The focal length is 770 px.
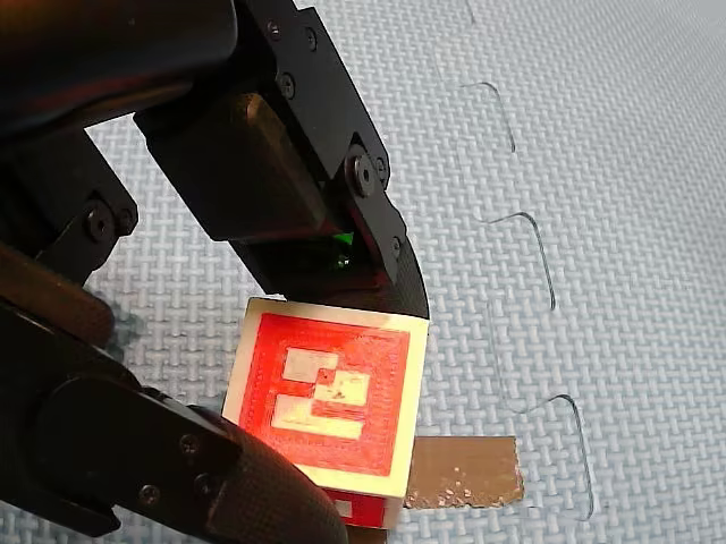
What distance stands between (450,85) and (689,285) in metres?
0.100

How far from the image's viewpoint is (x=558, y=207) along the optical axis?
21.5 cm

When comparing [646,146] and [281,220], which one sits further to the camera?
[646,146]

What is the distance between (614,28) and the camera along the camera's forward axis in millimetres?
280

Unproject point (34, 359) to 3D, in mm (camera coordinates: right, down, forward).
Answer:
(-31, 6, 78)

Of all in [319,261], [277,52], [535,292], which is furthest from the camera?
[535,292]

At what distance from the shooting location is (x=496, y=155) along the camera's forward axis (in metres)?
0.223

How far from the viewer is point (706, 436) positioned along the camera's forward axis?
0.589 feet

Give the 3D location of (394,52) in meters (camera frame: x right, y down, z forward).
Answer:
(0.025, -0.085, 0.242)

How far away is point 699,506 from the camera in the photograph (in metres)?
0.167

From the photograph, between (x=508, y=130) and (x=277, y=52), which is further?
(x=508, y=130)

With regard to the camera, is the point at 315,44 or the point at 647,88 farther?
the point at 647,88

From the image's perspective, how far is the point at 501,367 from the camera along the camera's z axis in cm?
18.3

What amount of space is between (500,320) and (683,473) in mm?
65

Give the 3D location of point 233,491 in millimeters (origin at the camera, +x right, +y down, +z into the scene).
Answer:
(-10, 22, 90)

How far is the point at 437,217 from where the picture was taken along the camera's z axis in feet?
0.673

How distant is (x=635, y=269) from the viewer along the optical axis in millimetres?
207

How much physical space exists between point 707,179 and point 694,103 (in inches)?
1.81

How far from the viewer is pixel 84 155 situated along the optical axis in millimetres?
126

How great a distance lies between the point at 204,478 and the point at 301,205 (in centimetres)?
4.7

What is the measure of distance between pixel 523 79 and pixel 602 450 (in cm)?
13.5

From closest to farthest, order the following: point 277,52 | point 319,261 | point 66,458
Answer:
point 66,458 < point 277,52 < point 319,261

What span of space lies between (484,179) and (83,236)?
0.421 feet
